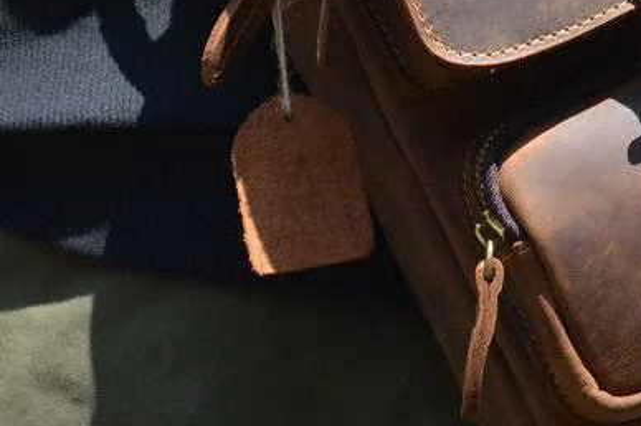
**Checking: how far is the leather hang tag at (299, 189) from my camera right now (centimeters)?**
88.5 centimeters

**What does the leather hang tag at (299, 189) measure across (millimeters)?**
33 millimeters

